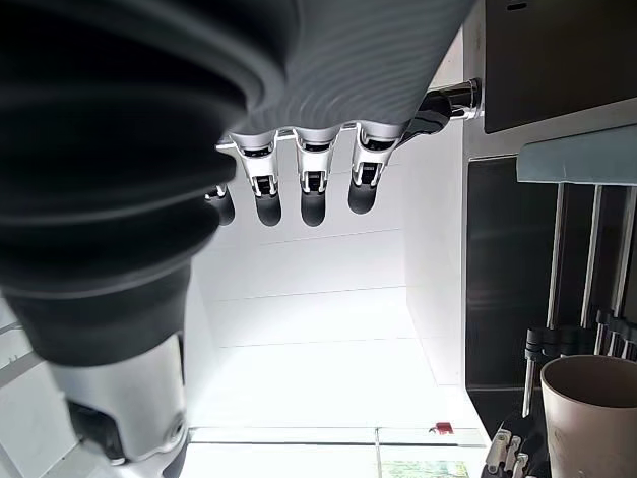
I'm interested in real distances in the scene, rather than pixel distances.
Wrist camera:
[request] The spot at pixel (128, 305) from the spot at pixel (631, 443), distance?
[reply] 35.3 cm
[request] For this photo, is the spot at pixel (54, 274) or the spot at pixel (421, 59) closer to the camera?
[reply] The spot at pixel (54, 274)
[request] Which object has the greater depth, the spot at pixel (326, 95) or the spot at pixel (631, 443)?
[reply] The spot at pixel (631, 443)
[request] Depth reading at the spot at pixel (128, 305)?
[reply] 5.2 cm
